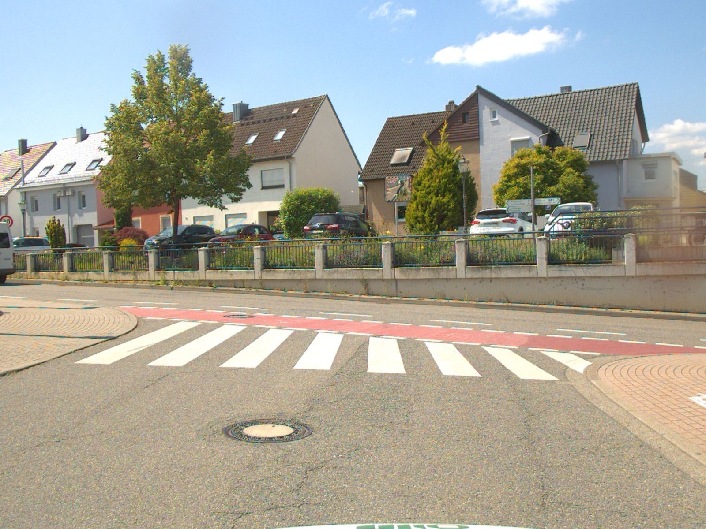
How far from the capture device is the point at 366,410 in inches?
278

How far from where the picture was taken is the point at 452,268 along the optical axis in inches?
898

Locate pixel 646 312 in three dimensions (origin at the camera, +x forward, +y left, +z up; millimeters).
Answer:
(20037, -8351, -1304)

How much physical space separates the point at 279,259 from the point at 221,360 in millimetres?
16016

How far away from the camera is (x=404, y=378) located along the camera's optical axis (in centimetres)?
884

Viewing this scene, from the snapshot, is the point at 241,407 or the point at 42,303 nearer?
the point at 241,407

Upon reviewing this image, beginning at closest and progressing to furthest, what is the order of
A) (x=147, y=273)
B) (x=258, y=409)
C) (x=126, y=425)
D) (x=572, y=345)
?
(x=126, y=425) < (x=258, y=409) < (x=572, y=345) < (x=147, y=273)

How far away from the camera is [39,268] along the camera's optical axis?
32459 mm

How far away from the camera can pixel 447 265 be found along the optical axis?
23.2 meters

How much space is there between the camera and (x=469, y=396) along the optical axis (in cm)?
777

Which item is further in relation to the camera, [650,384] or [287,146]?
[287,146]

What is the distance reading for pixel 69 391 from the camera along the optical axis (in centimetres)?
793

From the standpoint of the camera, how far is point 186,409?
278 inches

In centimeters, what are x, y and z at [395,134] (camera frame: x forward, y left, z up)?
(4933, -296, 863)

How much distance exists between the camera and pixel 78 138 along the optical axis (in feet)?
238

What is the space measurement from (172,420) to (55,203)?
67.5 m

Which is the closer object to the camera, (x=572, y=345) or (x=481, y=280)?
(x=572, y=345)

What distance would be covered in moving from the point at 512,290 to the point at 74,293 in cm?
1498

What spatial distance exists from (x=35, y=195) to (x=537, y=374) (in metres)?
69.4

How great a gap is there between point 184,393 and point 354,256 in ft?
56.0

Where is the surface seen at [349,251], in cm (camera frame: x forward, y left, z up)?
(2501, 11, 42)

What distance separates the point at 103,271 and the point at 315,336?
19.8 m

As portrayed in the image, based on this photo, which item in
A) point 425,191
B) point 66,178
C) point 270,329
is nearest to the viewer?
point 270,329
